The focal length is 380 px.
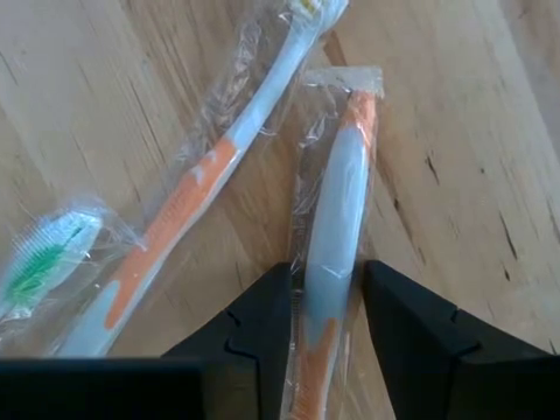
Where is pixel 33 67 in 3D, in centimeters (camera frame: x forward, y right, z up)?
(10.2, -6.5, 3.8)

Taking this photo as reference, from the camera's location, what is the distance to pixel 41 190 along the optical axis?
107 millimetres

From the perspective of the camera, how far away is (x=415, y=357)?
2.75 inches

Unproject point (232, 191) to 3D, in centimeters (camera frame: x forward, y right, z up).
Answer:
(10.3, -1.3, 0.5)

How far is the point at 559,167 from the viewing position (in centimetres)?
9.6

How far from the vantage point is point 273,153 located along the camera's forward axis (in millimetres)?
101

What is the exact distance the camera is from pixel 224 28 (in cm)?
9.7

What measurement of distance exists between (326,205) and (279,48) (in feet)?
0.14

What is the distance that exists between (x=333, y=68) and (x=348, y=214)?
0.124 ft

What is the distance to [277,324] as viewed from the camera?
0.07 m

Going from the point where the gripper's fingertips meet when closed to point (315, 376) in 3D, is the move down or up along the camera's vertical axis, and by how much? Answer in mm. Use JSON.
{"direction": "down", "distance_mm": 27}

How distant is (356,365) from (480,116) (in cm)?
7.7

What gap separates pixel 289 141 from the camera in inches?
3.94

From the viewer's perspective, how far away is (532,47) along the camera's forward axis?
9.3cm

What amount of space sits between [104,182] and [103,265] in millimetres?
23

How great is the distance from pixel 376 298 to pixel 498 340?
3.3 cm

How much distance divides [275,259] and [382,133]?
0.146ft

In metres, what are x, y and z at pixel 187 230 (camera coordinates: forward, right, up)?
(0.105, -0.025, -0.006)

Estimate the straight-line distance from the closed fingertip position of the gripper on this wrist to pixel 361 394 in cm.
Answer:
3.7

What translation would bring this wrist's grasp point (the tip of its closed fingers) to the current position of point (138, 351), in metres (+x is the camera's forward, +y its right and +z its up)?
(0.003, -0.057, -0.023)

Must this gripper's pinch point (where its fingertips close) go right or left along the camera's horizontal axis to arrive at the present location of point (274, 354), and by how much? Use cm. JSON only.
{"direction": "left", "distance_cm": 1.7}

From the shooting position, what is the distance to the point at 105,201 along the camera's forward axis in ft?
0.35
